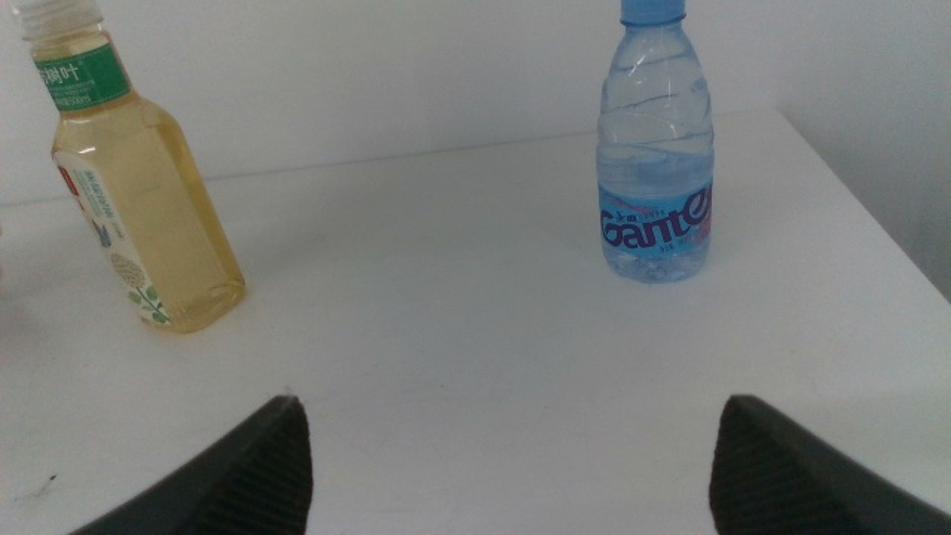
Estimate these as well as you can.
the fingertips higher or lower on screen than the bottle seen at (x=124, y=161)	lower
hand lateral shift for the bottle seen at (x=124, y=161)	20.0 cm left
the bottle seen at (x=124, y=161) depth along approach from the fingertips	26.7 cm
